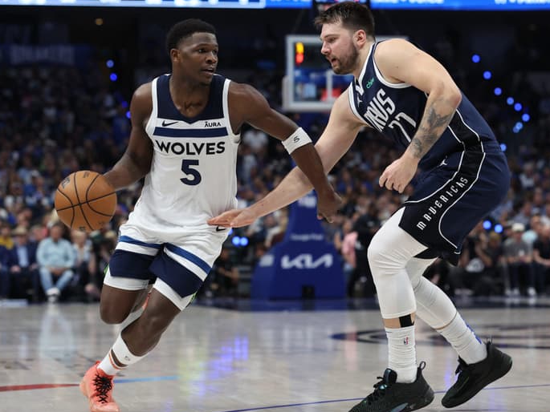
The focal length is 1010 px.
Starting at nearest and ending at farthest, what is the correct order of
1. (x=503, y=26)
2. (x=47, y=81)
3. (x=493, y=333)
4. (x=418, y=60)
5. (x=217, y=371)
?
(x=418, y=60)
(x=217, y=371)
(x=493, y=333)
(x=47, y=81)
(x=503, y=26)

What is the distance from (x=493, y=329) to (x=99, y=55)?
62.5ft

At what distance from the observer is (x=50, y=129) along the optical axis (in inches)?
906

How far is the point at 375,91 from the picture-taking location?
17.1 ft

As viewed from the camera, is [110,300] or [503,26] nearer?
[110,300]

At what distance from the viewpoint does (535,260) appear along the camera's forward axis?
1763 centimetres

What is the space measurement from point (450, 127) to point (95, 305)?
34.2 ft

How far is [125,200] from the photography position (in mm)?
17773

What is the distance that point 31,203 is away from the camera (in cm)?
1793

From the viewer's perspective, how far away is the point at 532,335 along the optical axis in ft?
32.3

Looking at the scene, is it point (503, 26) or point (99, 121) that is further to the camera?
point (503, 26)

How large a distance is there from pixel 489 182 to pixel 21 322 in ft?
25.5

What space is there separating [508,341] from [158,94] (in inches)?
200

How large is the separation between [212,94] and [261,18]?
70.4 ft

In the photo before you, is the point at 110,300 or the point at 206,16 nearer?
the point at 110,300

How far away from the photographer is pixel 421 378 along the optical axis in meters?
5.16

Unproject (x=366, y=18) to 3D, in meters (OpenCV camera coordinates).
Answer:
(0.48, -0.98, 5.30)

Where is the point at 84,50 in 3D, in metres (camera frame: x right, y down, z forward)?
(-4.98, -4.08, 26.58)

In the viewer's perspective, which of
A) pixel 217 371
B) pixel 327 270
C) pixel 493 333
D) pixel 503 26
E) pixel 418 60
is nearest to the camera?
pixel 418 60

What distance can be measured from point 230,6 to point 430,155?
16.3 metres

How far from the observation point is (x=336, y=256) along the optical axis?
1598 cm

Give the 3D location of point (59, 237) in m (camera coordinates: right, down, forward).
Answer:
(-3.27, 0.48, 15.42)

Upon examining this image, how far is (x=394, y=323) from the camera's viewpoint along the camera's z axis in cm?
509
